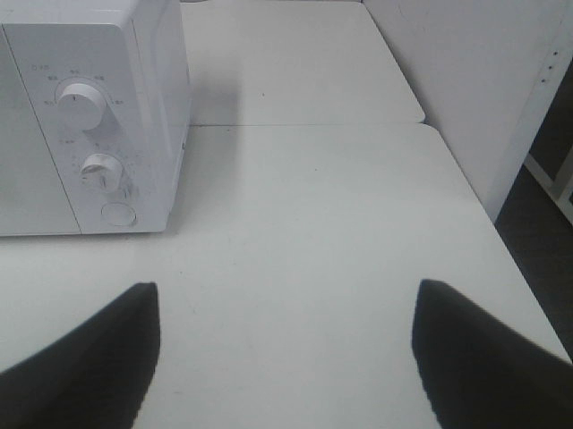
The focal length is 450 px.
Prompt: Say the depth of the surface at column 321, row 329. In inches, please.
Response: 17.4 inches.

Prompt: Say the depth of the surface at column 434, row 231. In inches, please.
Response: 21.6 inches.

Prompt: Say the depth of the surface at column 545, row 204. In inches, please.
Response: 68.5 inches.

